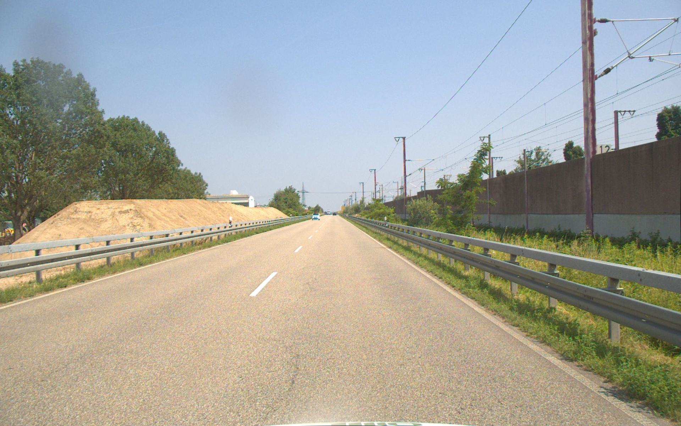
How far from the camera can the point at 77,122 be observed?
37233 millimetres

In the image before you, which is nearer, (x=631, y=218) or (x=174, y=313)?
(x=174, y=313)

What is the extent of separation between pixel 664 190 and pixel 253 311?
47.6ft

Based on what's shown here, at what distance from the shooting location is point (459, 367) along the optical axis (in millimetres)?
5762

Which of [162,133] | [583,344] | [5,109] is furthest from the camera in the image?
[162,133]

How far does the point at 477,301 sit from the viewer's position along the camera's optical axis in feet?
33.1

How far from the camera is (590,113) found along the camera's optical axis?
897 inches

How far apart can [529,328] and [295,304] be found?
3859 millimetres

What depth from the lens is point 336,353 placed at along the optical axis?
639cm

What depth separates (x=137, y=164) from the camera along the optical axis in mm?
58872

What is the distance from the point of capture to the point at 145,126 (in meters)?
60.9

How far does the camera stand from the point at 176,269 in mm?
15555

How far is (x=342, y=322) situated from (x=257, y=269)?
7.58 meters

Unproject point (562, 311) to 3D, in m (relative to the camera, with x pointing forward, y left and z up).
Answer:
(8.77, -3.32, -1.49)

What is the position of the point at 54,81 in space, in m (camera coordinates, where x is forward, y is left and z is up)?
(36.02, 18.32, 7.65)

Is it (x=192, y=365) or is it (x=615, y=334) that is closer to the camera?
(x=192, y=365)

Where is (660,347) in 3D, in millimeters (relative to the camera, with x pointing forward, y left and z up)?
(6814, -3740, -1561)

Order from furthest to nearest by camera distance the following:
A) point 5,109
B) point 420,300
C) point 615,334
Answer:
1. point 5,109
2. point 420,300
3. point 615,334

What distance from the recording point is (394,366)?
5822 millimetres

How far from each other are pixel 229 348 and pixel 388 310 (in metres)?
3.27

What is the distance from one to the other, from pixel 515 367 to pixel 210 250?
19697 mm

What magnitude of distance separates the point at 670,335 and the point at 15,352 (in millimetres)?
6786

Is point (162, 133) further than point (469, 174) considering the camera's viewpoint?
Yes
